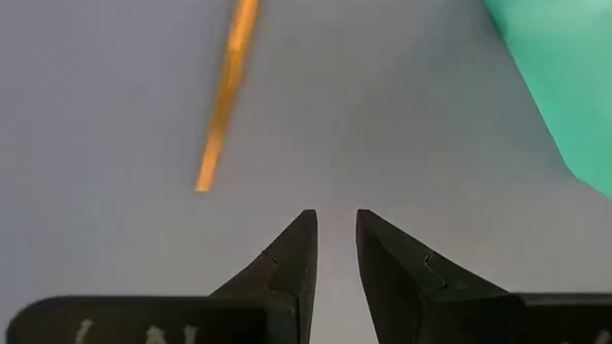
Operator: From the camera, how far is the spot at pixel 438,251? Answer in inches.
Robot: ~6 inches.
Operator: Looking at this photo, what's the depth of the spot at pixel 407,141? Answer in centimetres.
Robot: ~15 centimetres.
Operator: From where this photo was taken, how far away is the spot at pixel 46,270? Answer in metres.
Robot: ~0.18 metres.
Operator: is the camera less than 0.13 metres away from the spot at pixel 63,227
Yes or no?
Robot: No.
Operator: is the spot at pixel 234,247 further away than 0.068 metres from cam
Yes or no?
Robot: Yes.
